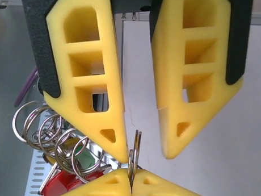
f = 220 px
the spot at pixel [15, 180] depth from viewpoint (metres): 0.409
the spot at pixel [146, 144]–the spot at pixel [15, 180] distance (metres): 0.255
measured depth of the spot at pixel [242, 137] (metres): 0.470
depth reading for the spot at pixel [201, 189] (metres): 0.416
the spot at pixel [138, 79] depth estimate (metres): 0.528
